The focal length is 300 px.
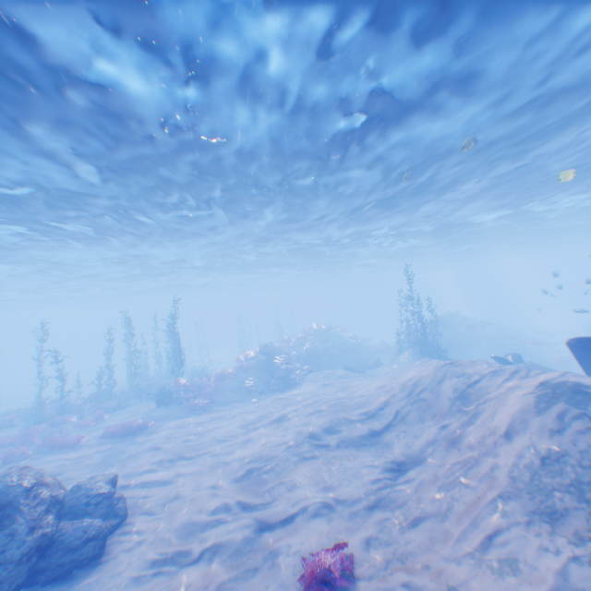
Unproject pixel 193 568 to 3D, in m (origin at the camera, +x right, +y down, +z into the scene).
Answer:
(-2.30, 6.14, 6.65)

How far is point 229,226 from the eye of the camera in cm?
2172

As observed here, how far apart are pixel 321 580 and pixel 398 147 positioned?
14984 millimetres

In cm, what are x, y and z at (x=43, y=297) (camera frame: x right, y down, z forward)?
(-3861, 35, 4534)

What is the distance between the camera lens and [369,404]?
1334 centimetres

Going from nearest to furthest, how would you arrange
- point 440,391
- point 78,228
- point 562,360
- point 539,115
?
point 440,391 < point 539,115 < point 78,228 < point 562,360

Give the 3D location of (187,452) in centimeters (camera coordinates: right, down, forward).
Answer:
(-479, 696, 1315)

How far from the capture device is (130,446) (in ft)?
48.1

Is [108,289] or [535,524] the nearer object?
[535,524]

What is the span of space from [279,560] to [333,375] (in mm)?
15237

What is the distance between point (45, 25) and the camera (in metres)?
6.78

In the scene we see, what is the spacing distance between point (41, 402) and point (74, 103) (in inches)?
897

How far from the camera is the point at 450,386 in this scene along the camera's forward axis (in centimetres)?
1062

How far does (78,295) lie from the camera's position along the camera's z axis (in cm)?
4603

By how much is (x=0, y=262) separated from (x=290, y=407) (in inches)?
1091

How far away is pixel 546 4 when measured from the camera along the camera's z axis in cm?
748

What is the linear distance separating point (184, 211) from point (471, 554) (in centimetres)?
1889

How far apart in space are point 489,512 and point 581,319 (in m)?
73.6

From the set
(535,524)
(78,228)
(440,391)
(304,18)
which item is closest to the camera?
(535,524)

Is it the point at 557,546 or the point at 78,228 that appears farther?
the point at 78,228

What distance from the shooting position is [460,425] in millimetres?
8859

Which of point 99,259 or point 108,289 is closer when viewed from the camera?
point 99,259

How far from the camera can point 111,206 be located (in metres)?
16.4
